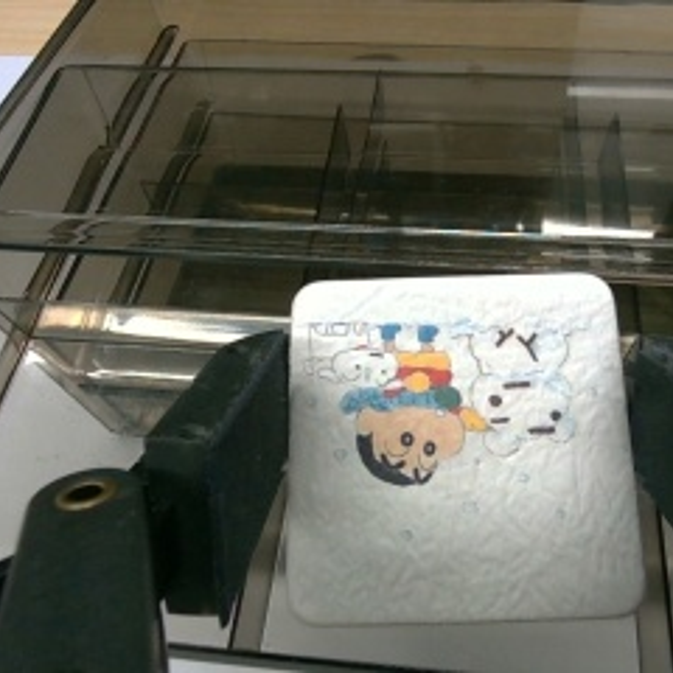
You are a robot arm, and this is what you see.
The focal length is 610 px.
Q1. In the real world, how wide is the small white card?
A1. To grasp the small white card, the gripper must open about 48mm.

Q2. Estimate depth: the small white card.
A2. In camera coordinates, the small white card has a depth of 86mm.

